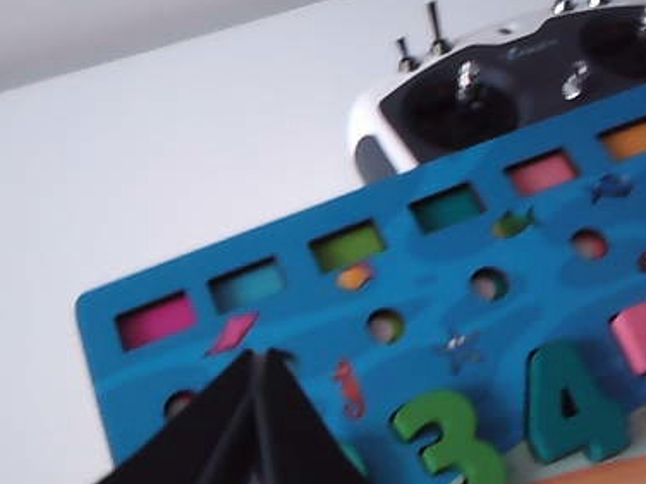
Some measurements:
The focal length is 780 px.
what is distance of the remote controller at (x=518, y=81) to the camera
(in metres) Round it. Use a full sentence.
The distance from the camera to the remote controller at (x=518, y=81) is 0.32 metres.
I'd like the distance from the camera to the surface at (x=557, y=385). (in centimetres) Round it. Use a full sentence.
The depth of the surface at (x=557, y=385) is 23 centimetres.
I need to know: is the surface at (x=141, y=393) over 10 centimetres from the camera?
Yep.
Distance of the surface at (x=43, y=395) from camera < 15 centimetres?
Nope.
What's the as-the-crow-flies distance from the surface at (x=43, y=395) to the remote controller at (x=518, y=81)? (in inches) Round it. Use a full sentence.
The remote controller at (x=518, y=81) lies at a distance from the surface at (x=43, y=395) of about 9 inches.
